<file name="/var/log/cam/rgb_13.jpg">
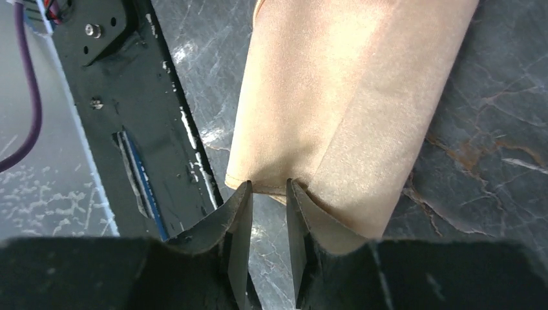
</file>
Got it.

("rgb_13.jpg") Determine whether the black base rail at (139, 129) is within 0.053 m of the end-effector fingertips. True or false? False
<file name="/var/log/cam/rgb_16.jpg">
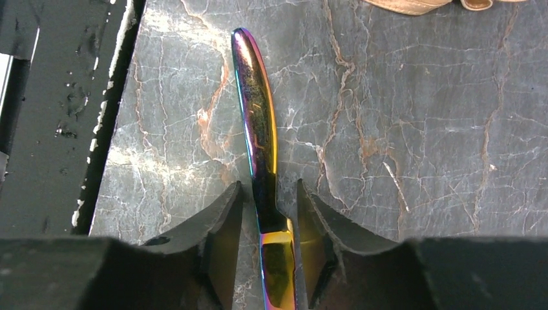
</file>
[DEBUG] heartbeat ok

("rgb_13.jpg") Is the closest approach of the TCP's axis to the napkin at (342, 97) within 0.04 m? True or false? False
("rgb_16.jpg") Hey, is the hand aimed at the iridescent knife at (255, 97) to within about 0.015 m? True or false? False
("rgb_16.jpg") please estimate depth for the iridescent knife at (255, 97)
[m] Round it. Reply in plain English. Relative to the camera, the iridescent knife at (255, 97) sits at a depth of 0.14 m.
